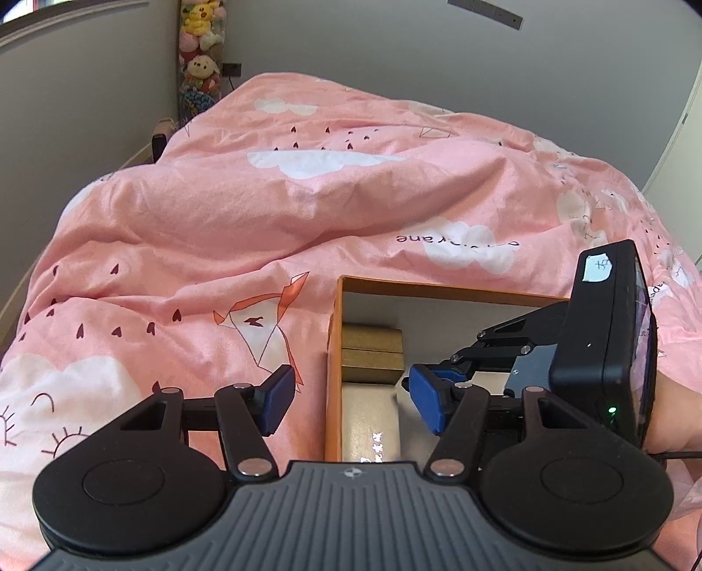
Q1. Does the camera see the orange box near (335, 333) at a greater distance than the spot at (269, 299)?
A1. Nope.

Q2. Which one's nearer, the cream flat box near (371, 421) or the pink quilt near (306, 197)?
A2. The cream flat box.

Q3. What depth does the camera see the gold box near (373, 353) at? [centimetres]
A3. ~27.5 centimeters.

